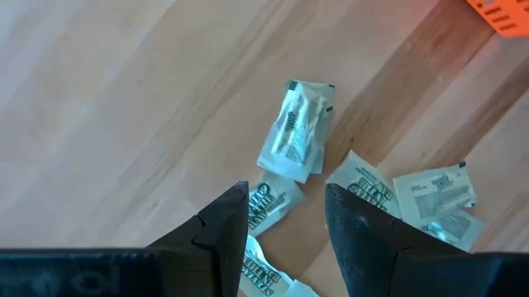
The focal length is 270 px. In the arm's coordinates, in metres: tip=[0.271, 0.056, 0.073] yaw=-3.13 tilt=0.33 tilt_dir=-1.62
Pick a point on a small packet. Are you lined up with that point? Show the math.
Small packet: at (276, 195)
Where the gripper would land: (279, 177)
Offset right in the image ≈ -0.002 m
Offset up in the image ≈ -0.013 m
Image right, in the arm's axes = (cos(yaw), sin(yaw)) = (cos(-3.13), sin(-3.13)) = (-1.000, -0.012)
Image up, in the arm's axes = (-sin(yaw), cos(yaw)) = (0.012, -1.000)
Move = offset right × image right + offset up × image up = -0.002 × (-1.000, -0.012) + (-0.013) × (0.012, -1.000) = (0.002, 0.013) m
New position = tip + move = (0.271, 0.056) + (0.002, 0.013) = (0.273, 0.069) m
Length of the move = √(0.002² + 0.013²) = 0.013 m
Lined up (within 0.02 m)? 0.013 < 0.02, so yes
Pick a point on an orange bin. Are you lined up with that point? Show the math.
Orange bin: at (502, 21)
Where the gripper would land: (279, 177)
Offset right in the image ≈ 0.141 m
Offset up in the image ≈ 0.099 m
Image right, in the arm's axes = (cos(yaw), sin(yaw)) = (cos(-3.13), sin(-3.13)) = (-1.000, -0.012)
Image up, in the arm's axes = (-sin(yaw), cos(yaw)) = (0.012, -1.000)
Move = offset right × image right + offset up × image up = 0.141 × (-1.000, -0.012) + 0.099 × (0.012, -1.000) = (-0.140, -0.101) m
New position = tip + move = (0.271, 0.056) + (-0.140, -0.101) = (0.131, -0.045) m
Length of the move = √((-0.140)² + (-0.101)²) = 0.173 m
Lined up (within 0.02 m)? 0.173 ≥ 0.02, so no
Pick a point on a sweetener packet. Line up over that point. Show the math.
Sweetener packet: at (265, 281)
Where the gripper would land: (279, 177)
Offset right in the image ≈ -0.010 m
Offset up in the image ≈ -0.077 m
Image right, in the arm's axes = (cos(yaw), sin(yaw)) = (cos(-3.13), sin(-3.13)) = (-1.000, -0.012)
Image up, in the arm's axes = (-sin(yaw), cos(yaw)) = (0.012, -1.000)
Move = offset right × image right + offset up × image up = -0.010 × (-1.000, -0.012) + (-0.077) × (0.012, -1.000) = (0.009, 0.077) m
New position = tip + move = (0.271, 0.056) + (0.009, 0.077) = (0.280, 0.133) m
Length of the move = √(0.009² + 0.077²) = 0.078 m
Lined up before the move (within 0.02 m)? 0.078 ≥ 0.02, so no
